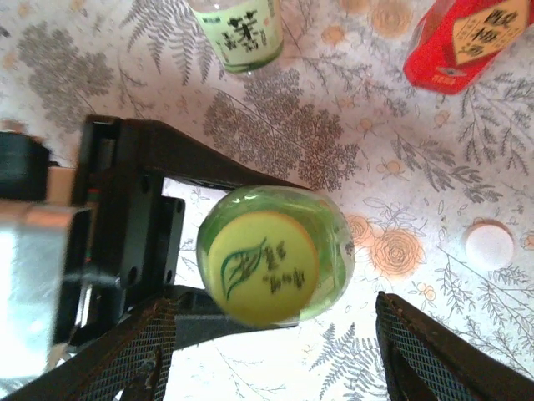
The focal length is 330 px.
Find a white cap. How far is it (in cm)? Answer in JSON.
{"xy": [487, 244], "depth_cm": 27.4}
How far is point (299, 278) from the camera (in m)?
0.082
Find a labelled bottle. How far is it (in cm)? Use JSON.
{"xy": [238, 30], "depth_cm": 22.4}
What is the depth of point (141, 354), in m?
0.073
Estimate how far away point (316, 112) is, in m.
0.308
